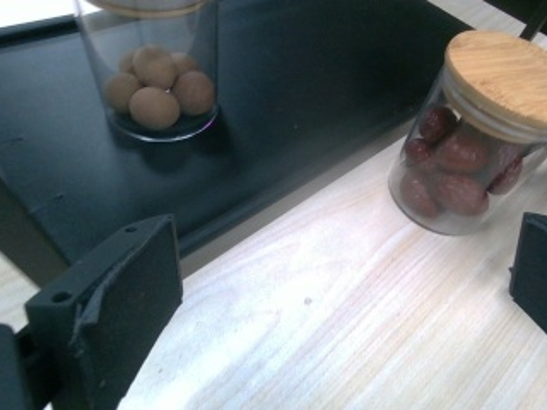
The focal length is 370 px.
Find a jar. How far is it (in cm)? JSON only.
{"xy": [479, 144], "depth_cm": 16.7}
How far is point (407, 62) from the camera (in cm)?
30.6
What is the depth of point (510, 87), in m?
0.15
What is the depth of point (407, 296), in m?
0.19
